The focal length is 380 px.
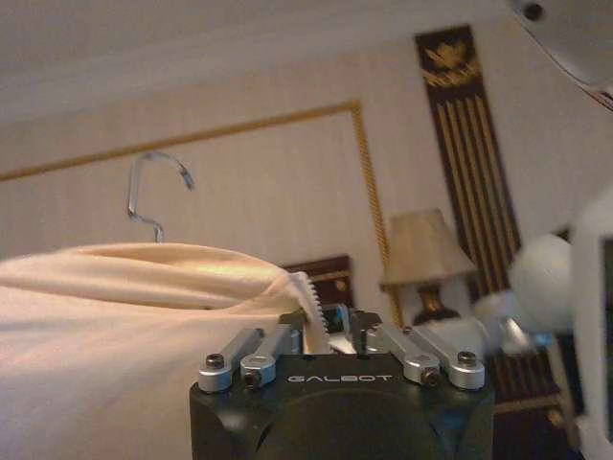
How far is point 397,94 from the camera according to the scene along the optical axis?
2033mm

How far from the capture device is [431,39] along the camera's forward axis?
6.684ft

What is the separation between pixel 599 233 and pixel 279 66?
2.08 m

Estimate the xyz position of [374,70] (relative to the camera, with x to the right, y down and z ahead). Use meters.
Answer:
(0.363, -0.895, 2.055)

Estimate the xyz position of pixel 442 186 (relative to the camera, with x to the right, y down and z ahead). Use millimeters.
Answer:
(700, -252, 1967)

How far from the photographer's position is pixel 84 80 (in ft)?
7.00

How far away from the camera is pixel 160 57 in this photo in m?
2.12

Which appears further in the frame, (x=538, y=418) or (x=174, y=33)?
(x=174, y=33)

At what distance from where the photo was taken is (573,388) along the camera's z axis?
69.31 inches

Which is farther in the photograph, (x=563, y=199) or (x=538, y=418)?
(x=563, y=199)

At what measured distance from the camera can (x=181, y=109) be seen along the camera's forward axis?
6.904 ft

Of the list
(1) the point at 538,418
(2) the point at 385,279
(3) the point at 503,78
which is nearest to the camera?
(1) the point at 538,418

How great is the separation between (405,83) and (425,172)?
1.648ft

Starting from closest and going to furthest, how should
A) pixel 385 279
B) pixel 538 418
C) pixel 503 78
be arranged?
pixel 538 418 < pixel 385 279 < pixel 503 78

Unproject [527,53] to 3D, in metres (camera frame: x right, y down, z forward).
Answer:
(1.170, -0.971, 2.008)

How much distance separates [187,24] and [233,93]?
1.348 feet

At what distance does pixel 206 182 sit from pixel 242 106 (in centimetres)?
46.5

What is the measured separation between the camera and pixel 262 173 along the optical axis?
2036 millimetres

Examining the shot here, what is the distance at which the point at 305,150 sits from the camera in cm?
203.5

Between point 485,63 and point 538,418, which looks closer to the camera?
point 538,418

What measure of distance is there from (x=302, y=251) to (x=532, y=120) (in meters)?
1.39

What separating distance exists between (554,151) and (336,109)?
1.15m

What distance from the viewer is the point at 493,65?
2.01m
